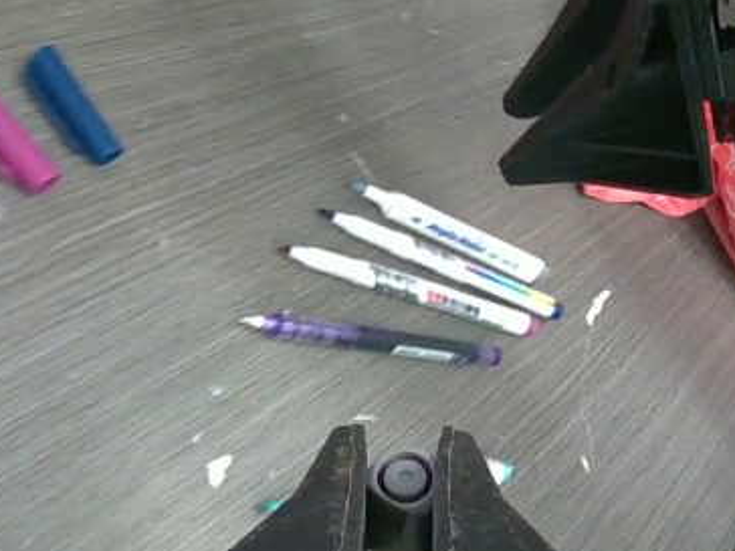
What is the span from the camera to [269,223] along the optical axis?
0.315 m

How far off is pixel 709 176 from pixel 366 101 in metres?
0.162

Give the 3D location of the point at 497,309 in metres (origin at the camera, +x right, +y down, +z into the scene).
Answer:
(0.059, 0.016, 0.356)

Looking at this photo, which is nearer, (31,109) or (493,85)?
(31,109)

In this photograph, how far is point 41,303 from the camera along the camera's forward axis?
0.828ft

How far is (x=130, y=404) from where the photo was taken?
254 millimetres

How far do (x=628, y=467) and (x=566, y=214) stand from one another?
139 millimetres

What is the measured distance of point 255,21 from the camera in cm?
35.4

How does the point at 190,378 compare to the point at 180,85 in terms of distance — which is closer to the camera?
the point at 190,378

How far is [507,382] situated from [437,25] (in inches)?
7.70

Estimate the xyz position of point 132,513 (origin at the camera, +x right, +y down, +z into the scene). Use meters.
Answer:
(-0.072, 0.073, 0.241)

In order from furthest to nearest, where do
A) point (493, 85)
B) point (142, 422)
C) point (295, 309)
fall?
1. point (493, 85)
2. point (295, 309)
3. point (142, 422)

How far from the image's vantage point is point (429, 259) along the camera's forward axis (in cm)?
34.6

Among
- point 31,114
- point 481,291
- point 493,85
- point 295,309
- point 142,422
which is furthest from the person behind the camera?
point 493,85

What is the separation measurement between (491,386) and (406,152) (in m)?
0.116

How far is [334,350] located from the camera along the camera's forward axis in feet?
1.012

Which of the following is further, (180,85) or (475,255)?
(475,255)

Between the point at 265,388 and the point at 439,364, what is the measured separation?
0.279 feet

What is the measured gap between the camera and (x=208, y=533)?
0.251 metres

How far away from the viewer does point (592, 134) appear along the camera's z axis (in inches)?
11.03

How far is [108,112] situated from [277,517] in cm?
23.0

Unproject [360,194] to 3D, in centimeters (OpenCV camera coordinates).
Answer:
(-0.3, -3.4, 34.9)

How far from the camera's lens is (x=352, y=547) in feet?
0.295
